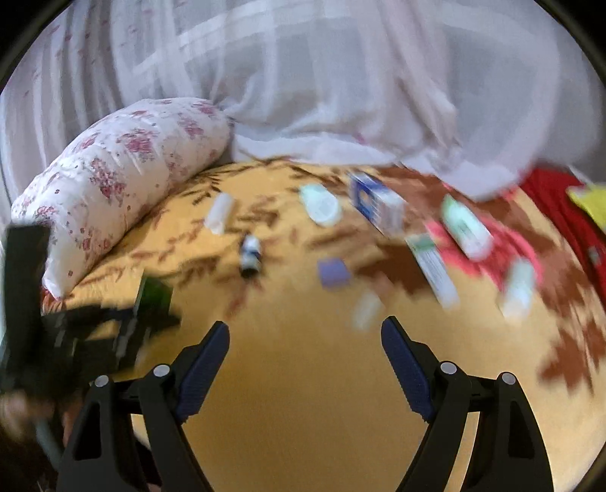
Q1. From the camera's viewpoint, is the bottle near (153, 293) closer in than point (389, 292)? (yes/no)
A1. yes

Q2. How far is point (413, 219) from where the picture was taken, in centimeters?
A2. I'd say 32.8 centimeters.

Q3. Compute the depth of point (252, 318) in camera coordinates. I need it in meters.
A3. Approximately 0.209 meters.

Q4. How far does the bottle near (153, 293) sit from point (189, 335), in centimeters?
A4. About 5.3 centimeters.

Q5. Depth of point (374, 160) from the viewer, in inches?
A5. Estimated at 19.4 inches.

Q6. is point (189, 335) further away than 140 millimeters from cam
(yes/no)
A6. yes

